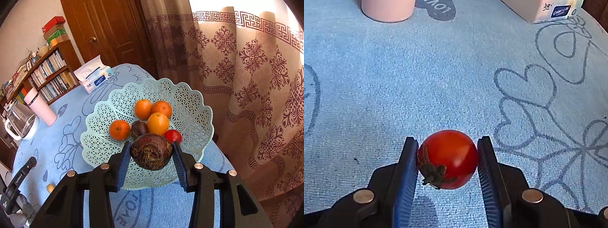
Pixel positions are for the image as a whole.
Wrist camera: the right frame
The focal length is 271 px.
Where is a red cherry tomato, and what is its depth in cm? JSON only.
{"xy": [448, 159], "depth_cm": 10.9}
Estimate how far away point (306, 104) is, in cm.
17.9
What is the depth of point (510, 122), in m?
0.22
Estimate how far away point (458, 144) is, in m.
0.11
